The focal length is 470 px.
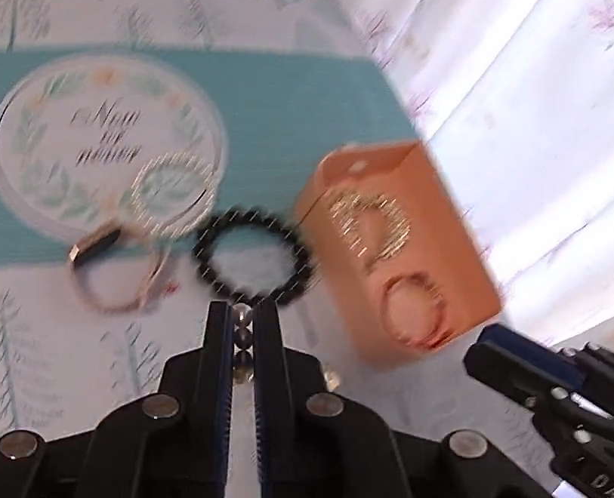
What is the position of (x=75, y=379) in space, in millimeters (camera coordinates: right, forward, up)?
(-147, 268, -90)

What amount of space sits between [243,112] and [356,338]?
23.3cm

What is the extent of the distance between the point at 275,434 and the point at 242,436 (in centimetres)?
23.8

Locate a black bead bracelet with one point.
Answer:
(254, 261)

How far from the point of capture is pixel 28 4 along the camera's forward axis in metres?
0.382

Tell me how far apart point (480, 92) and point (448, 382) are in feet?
1.151

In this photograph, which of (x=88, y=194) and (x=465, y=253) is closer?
(x=88, y=194)

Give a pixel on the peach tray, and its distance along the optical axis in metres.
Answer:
(439, 197), 0.419 metres

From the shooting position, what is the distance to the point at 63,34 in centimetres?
38.4

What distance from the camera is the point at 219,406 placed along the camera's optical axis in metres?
0.085

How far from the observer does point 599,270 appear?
1.392 ft

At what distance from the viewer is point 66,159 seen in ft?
1.088

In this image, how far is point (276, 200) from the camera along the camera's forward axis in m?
0.394

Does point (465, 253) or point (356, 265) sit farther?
point (465, 253)

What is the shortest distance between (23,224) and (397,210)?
32.8 centimetres

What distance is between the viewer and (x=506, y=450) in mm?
370

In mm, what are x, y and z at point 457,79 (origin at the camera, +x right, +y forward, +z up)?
(236, 650, 250)

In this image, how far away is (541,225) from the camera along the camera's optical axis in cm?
53.4

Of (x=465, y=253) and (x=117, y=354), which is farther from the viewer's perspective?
(x=465, y=253)
